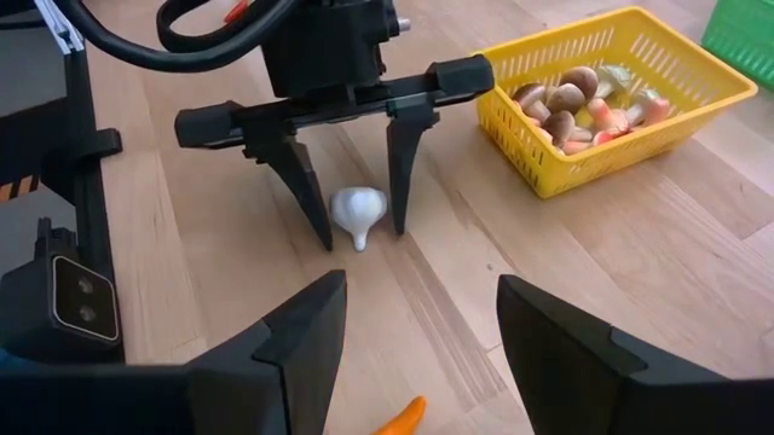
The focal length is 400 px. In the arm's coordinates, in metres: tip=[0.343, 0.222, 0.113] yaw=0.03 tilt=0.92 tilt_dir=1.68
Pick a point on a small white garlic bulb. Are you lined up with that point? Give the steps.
Small white garlic bulb: at (358, 212)
Where the gripper would land if it went straight down: (433, 374)
Error right in the picture ≈ -0.039 m
Error up in the picture ≈ 0.086 m
Picture right, in the arm's axes = (cos(yaw), sin(yaw)) = (cos(0.03), sin(0.03)) = (1.000, 0.030)
Picture up, in the arm's axes = (-sin(yaw), cos(yaw)) = (-0.030, 1.000)
Move = error right × picture right + error up × picture up = -0.039 × (1.000, 0.030) + 0.086 × (-0.030, 1.000) = (-0.042, 0.085) m
New position = tip + move = (0.343, 0.222) + (-0.042, 0.085) = (0.301, 0.307) m
Distance to move = √((-0.042)² + 0.085²) = 0.095 m
Lined up (within 0.02 m)? 0.095 ≥ 0.02, so no
